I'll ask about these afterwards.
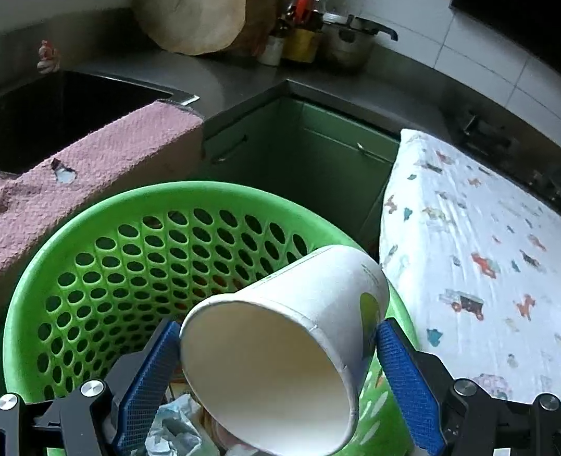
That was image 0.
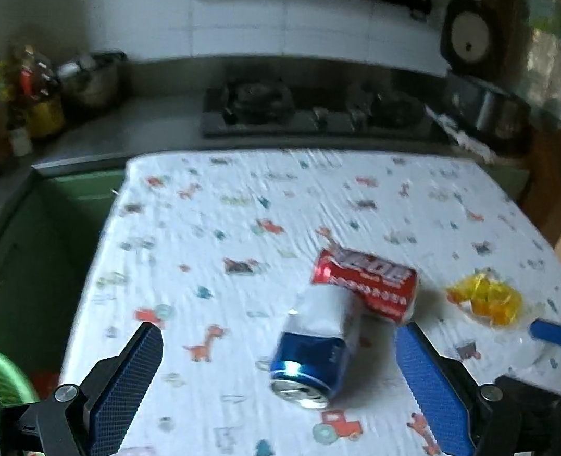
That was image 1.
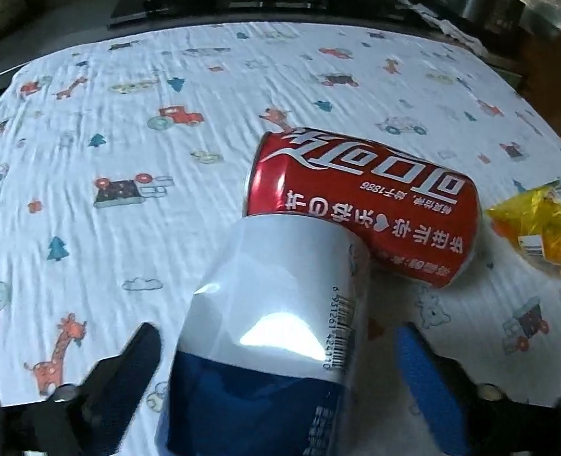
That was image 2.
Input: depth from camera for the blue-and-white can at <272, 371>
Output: Its depth is about 8.8 cm.
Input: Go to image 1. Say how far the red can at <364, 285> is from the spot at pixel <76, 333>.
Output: roughly 32.5 cm
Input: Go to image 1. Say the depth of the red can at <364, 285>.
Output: Approximately 31.3 cm.
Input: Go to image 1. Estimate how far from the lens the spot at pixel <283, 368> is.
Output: Estimated at 24.7 cm.
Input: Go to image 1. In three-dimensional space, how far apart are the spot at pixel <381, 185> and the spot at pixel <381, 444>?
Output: Somewhere around 45.0 cm.
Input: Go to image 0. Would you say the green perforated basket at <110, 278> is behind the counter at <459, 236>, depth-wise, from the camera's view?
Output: no
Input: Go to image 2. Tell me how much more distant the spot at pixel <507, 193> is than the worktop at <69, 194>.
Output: The spot at pixel <507, 193> sits 5.2 cm further back.
